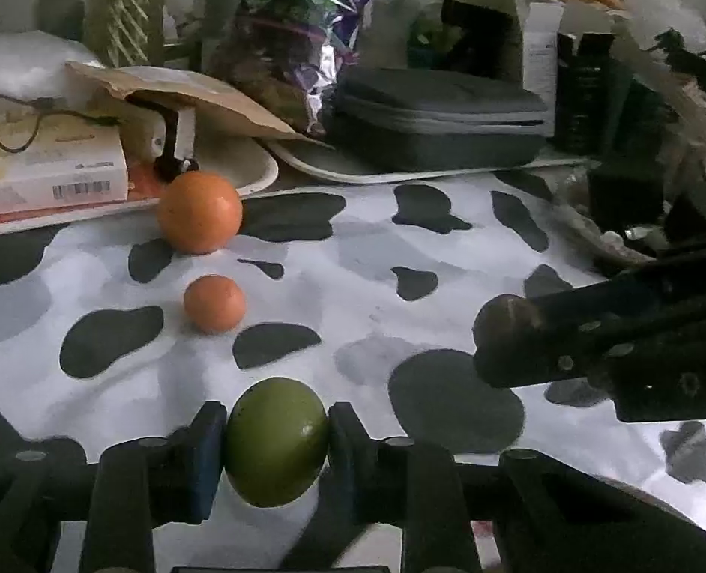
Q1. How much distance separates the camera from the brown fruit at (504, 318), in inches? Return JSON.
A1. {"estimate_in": 7.5}

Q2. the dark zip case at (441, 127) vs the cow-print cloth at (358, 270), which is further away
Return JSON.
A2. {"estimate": "dark zip case"}

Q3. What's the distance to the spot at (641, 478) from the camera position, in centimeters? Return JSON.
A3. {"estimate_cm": 24.5}

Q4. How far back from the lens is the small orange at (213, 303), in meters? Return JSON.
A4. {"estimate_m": 0.274}

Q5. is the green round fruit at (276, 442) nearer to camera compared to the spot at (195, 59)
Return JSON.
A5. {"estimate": true}

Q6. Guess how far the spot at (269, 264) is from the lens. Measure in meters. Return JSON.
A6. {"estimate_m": 0.333}

